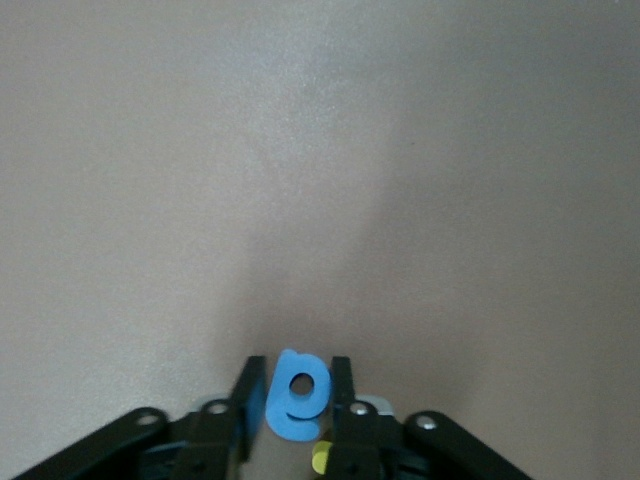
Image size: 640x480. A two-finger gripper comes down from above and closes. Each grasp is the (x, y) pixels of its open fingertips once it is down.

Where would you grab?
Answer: [[246, 385], [356, 400]]

